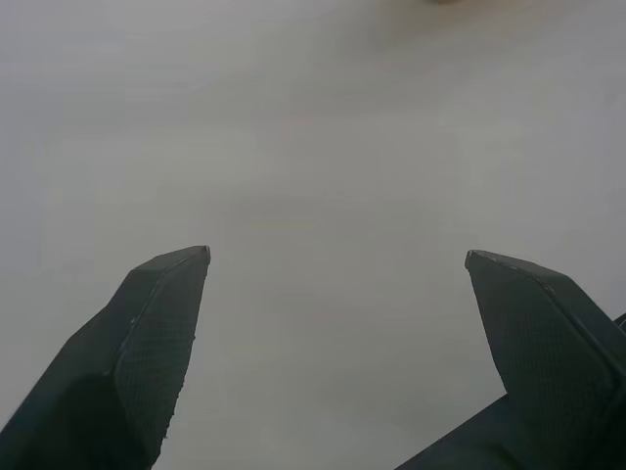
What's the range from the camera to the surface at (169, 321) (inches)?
2.9 in.
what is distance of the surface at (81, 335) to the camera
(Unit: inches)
2.4 in.
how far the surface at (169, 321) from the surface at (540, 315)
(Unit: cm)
6.9 cm.
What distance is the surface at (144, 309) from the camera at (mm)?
64 mm.
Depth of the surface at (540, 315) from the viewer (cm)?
6.9 cm.
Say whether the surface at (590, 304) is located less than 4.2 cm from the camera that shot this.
Nope.
